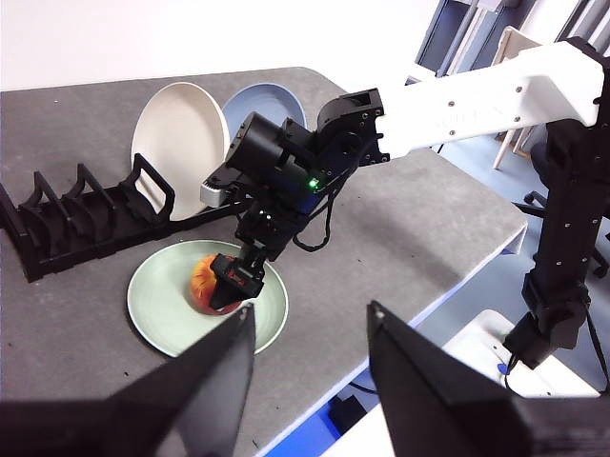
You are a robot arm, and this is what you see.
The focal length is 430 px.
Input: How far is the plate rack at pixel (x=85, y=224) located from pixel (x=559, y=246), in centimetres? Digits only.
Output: 60.6
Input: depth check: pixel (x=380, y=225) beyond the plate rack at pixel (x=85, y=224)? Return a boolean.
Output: true
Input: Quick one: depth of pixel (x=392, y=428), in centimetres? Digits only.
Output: 10.6
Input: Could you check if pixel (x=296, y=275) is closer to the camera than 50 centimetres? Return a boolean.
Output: false
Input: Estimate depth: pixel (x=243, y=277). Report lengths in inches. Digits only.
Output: 19.0
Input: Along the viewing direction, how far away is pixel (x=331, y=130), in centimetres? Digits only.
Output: 38.7
